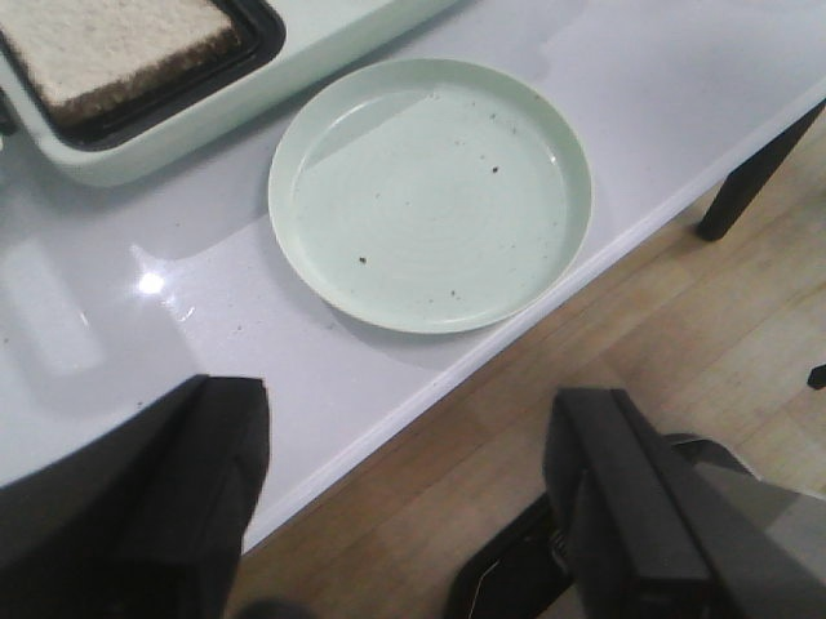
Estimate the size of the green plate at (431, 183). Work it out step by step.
Real size ≈ 18.5 cm
Opposite edges: (269, 196), (590, 196)
Size in pixels = 590 - 269 = 321 px
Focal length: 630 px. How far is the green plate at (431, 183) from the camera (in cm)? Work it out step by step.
Distance = focal length · real size / size in pixels = 630 · 18.5 / 321 = 36.3 cm
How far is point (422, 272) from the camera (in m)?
0.360
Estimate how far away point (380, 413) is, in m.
0.337
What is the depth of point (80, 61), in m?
0.340
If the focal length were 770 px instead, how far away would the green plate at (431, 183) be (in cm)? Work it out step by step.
Distance = focal length · real size / size in pixels = 770 · 18.5 / 321 = 44.4 cm
